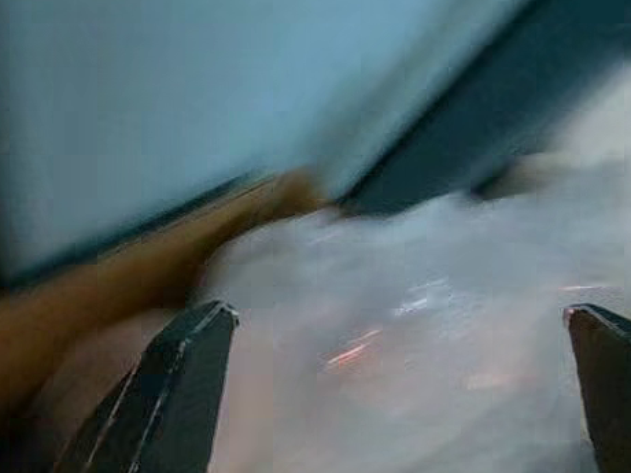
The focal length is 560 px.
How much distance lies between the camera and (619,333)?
0.09 meters

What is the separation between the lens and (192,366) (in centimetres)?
8.6

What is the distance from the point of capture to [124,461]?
68 millimetres

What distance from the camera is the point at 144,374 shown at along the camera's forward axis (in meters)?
0.08

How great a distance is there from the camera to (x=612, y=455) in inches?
3.41

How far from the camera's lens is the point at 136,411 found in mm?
74

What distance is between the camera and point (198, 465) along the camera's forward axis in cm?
8.8

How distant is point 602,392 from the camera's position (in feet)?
0.30
